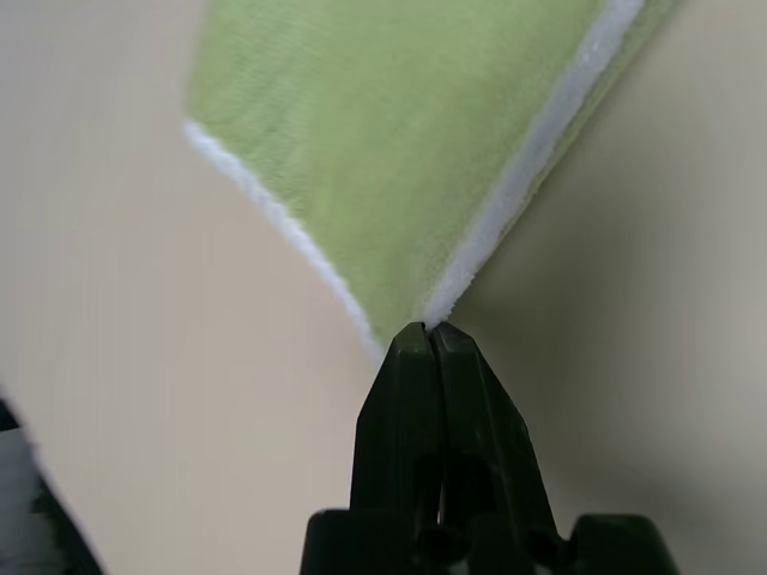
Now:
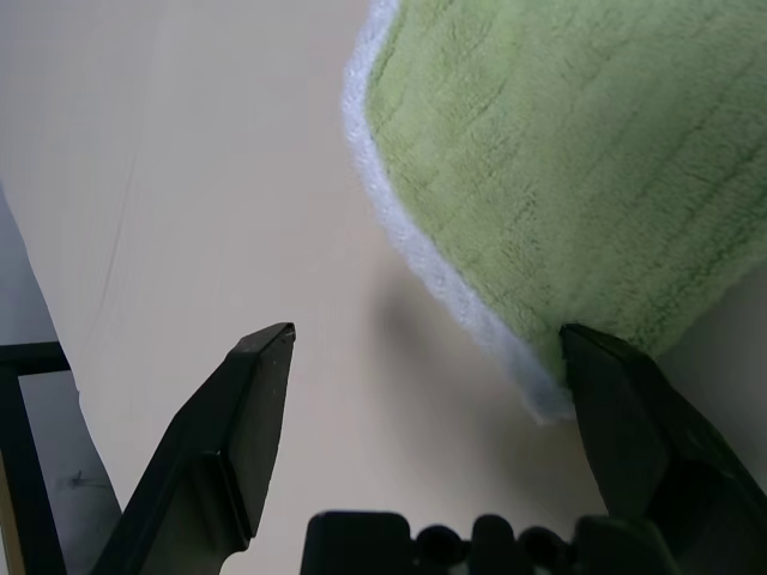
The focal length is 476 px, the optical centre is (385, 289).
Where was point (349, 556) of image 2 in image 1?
on the gripper
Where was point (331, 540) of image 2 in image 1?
on the gripper
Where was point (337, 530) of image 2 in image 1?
on the gripper
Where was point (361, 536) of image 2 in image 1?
on the gripper
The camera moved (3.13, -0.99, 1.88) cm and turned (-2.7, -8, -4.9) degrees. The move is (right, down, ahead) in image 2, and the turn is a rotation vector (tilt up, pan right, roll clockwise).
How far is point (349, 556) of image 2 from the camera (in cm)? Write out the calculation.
Same point in image 1: it moves with the camera, so can't triangulate
Depth ≈ 5.8 cm
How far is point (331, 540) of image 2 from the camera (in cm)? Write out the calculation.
Same point in image 1: it moves with the camera, so can't triangulate
Depth ≈ 5.9 cm
